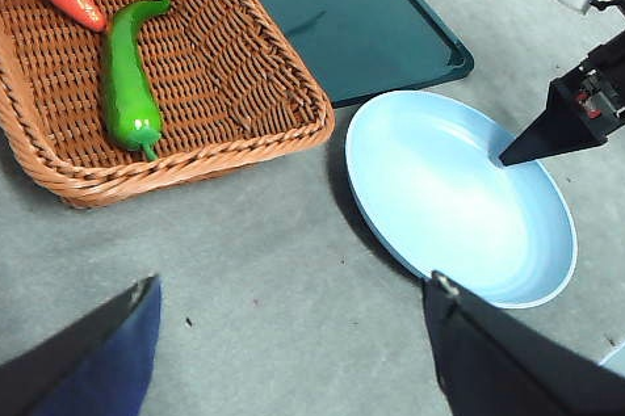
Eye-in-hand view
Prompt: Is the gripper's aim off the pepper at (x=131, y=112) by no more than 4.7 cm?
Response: No.

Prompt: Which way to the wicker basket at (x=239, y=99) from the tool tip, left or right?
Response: left

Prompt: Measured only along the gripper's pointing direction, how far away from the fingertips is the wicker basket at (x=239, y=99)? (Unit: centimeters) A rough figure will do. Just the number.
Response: 30

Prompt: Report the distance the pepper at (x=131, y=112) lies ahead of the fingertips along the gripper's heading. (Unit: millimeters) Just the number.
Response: 230

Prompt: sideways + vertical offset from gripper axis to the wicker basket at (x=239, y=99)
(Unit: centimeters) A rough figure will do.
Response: left: 4; down: 3

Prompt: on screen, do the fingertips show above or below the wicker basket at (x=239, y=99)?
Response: Below.

